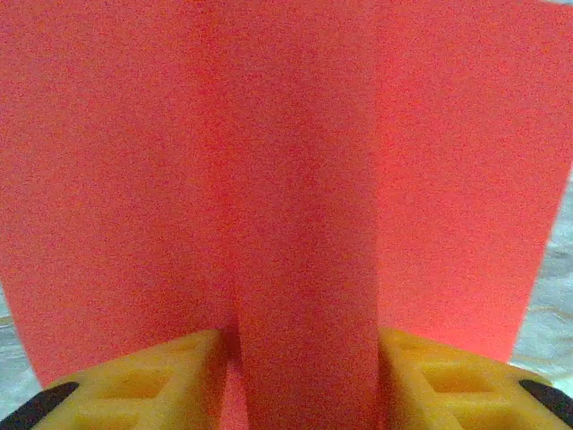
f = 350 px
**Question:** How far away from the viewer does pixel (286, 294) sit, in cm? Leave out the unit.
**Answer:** 6.2

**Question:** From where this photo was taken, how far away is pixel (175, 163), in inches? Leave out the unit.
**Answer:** 3.1

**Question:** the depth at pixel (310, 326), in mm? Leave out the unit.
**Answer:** 62

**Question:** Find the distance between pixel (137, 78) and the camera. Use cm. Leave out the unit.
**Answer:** 7.4

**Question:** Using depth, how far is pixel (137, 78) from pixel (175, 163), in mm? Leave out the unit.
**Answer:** 19

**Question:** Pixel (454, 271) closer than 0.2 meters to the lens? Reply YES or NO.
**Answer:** YES.

